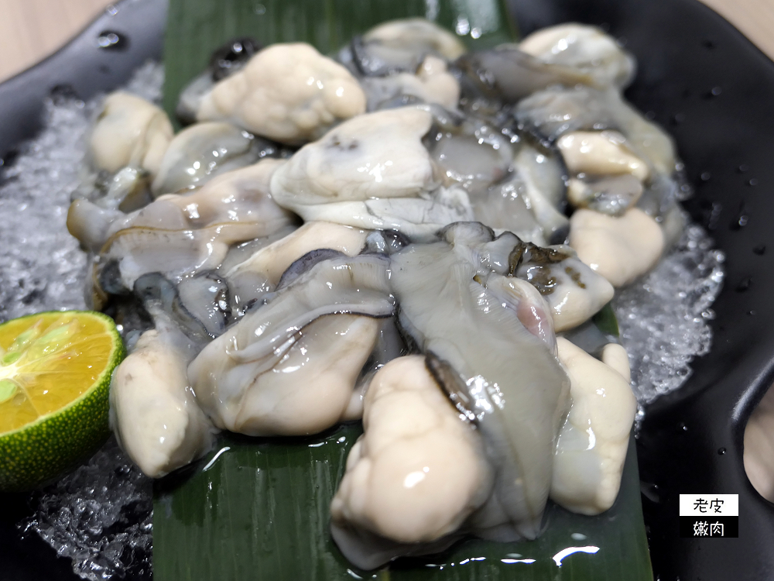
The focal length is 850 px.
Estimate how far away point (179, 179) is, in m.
0.201
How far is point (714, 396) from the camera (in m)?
0.186
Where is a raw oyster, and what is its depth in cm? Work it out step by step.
Pixel: (488, 356)
Endpoints: (444, 231), (537, 533)
Apparent span = √((537 − 444)² + (533 − 231)²) = 316 px
Physical span ≈ 5.8 cm
Depth = focal length × physical span ÷ apparent span = 850 × 5.8 ÷ 316 = 15.6 cm
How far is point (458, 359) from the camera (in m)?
0.152
